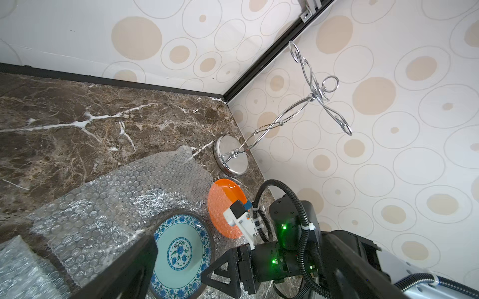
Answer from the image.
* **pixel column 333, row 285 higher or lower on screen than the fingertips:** lower
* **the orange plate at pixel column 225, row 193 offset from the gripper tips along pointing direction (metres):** 0.314
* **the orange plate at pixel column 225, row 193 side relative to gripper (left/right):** left
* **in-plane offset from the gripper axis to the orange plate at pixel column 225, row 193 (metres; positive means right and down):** [-0.034, 0.236]
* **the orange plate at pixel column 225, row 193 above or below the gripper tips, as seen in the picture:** above
